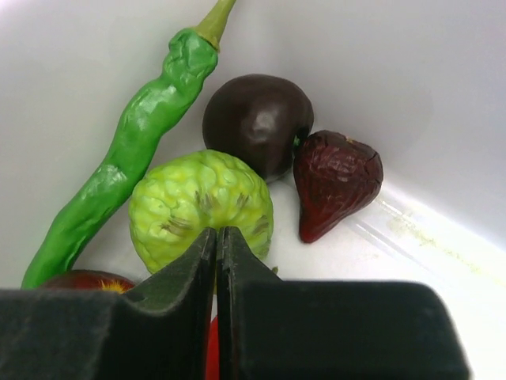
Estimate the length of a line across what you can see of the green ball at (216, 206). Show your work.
Actual size ≈ 6.5 cm
Edges: (130, 217), (271, 200)
Apparent size = sqrt((271 - 130)^2 + (217 - 200)^2) = 142 px
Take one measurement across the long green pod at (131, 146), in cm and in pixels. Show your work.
Actual size ≈ 2.0 cm
Edges: (114, 134), (151, 159)
Apparent size = sqrt((151 - 114)^2 + (159 - 134)^2) = 45 px
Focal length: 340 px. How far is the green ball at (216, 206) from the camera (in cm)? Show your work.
Depth = focal length * actual size / apparent size = 340 * 6.5 / 142 = 15.6 cm
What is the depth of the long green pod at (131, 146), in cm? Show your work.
Depth = focal length * actual size / apparent size = 340 * 2.0 / 45 = 15.1 cm
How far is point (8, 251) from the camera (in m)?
0.16
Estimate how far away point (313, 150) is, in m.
0.17
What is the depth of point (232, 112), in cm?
17.7
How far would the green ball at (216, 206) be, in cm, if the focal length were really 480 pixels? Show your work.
Depth = focal length * actual size / apparent size = 480 * 6.5 / 142 = 22.0 cm
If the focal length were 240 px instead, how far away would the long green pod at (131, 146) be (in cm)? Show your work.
Depth = focal length * actual size / apparent size = 240 * 2.0 / 45 = 10.7 cm
